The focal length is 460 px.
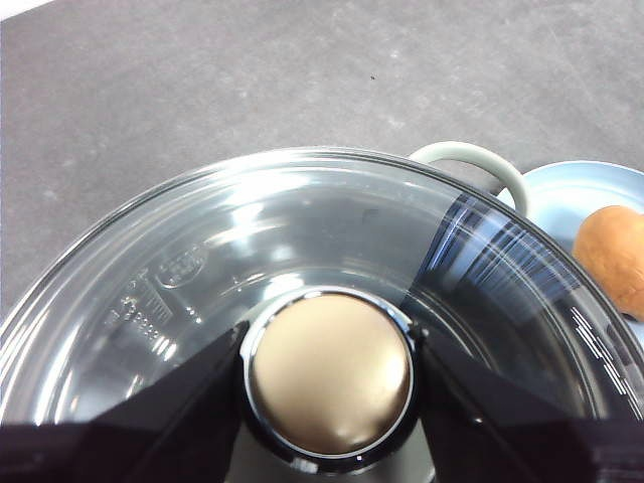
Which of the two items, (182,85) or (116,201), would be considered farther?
(182,85)

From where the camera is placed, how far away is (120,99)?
1.374 ft

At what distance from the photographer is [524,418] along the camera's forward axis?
3.08 inches

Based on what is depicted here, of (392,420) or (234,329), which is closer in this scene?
(392,420)

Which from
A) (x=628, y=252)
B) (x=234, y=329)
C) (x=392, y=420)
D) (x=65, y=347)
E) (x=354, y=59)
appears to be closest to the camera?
(x=392, y=420)

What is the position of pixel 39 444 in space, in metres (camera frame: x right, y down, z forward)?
(-0.034, 0.024, 0.054)

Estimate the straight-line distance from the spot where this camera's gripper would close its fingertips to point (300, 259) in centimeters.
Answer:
6.8

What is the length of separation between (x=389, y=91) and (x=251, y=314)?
307 mm

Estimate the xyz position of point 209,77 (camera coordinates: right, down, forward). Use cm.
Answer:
(-11.3, -15.6, 43.4)

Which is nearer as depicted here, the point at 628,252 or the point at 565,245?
the point at 628,252

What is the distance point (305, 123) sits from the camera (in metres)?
0.409

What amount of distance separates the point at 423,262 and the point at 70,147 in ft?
1.109

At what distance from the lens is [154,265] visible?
0.177m

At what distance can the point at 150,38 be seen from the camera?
460 mm

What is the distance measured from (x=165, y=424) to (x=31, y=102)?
447 millimetres

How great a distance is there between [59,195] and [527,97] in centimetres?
41.9

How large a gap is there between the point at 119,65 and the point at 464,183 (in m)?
0.387

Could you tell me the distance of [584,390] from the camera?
169mm

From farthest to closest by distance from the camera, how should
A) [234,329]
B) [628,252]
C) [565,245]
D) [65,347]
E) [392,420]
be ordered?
[565,245] > [628,252] > [65,347] > [234,329] > [392,420]

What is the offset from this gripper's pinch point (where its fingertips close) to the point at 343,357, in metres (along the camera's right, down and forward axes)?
(0.003, -0.001, -0.030)

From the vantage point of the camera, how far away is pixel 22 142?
396 millimetres

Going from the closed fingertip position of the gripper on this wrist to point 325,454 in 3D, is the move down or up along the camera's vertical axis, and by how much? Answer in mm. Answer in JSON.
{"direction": "down", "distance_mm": 17}

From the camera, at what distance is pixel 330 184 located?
0.189 meters

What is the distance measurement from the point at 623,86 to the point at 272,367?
19.07 inches

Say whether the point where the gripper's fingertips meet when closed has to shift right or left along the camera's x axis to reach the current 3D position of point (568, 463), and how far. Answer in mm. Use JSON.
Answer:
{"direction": "right", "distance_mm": 30}

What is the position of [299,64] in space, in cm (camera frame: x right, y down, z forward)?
(-2.9, -17.3, 44.6)

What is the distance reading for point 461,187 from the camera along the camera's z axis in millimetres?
189
